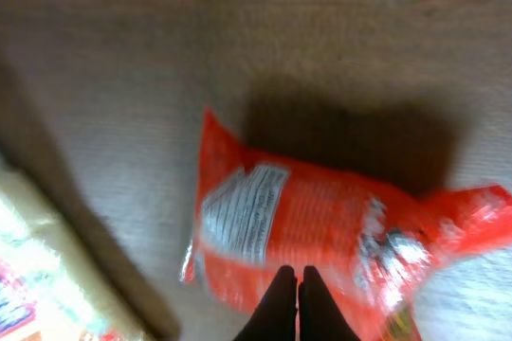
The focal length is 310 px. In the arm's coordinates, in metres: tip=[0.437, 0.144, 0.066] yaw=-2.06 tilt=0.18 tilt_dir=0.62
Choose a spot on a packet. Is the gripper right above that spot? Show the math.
Packet: at (291, 212)
Going straight down, the gripper lands at: (305, 242)
Error right in the picture ≈ -0.006 m
Error up in the picture ≈ 0.009 m
Picture right, in the arm's axes = (cos(yaw), sin(yaw)) = (cos(-2.06), sin(-2.06)) = (-0.470, -0.883)
Picture up, in the arm's axes = (-sin(yaw), cos(yaw)) = (0.883, -0.470)
Move = error right · picture right + error up · picture up = -0.006 · (-0.470, -0.883) + 0.009 · (0.883, -0.470) = (0.011, 0.001) m
Target = tip + move = (0.437, 0.144) + (0.011, 0.001) = (0.448, 0.145) m
Distance to move = √(0.011² + 0.001²) = 0.011 m
Lined up (within 0.02 m)? 0.011 < 0.02, so yes
